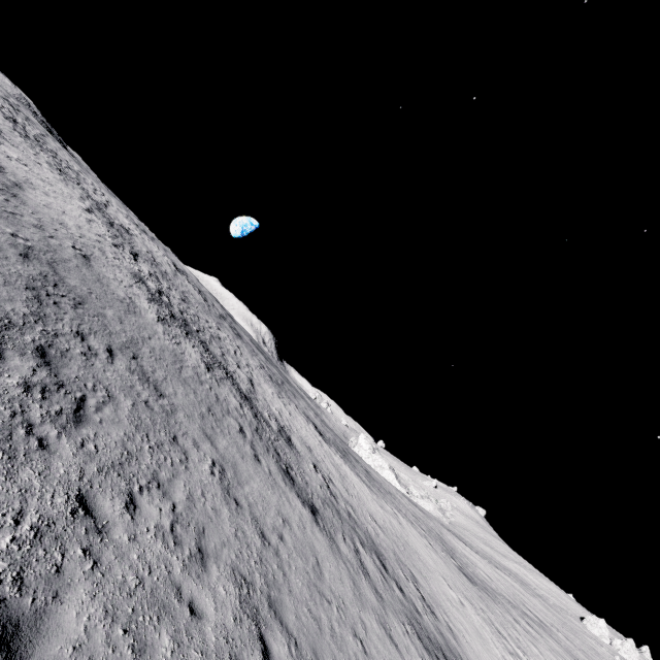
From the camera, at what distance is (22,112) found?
140 ft

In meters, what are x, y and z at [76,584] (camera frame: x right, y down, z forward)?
(-3.71, 3.73, 4.84)

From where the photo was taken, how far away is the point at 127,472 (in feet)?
24.1

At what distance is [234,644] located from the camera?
6.35 m

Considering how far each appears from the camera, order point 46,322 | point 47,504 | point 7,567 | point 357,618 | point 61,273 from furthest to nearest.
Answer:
point 61,273
point 357,618
point 46,322
point 47,504
point 7,567

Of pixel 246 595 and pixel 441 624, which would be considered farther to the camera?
pixel 441 624

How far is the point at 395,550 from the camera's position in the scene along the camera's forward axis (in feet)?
70.2

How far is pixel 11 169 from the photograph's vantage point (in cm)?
1684

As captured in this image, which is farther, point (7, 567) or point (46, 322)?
point (46, 322)

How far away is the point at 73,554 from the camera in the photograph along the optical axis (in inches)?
201

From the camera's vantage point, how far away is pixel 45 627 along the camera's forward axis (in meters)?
4.18

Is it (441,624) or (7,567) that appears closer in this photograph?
(7,567)

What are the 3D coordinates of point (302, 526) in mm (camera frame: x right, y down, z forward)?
(-1073, 7711, 12953)

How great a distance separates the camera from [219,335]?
31.4 meters

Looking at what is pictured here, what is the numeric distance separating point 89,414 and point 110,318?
633 centimetres

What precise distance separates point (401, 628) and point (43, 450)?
14.6 meters

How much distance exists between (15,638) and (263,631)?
16.3 feet

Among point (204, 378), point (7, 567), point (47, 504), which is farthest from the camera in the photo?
point (204, 378)

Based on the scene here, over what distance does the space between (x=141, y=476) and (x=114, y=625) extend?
3149 mm

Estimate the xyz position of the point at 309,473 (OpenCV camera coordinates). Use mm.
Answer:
(-1184, 8467, 19422)

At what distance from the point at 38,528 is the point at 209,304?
153 ft

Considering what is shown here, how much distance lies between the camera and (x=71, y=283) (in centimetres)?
1222

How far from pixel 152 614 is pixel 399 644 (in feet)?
36.1
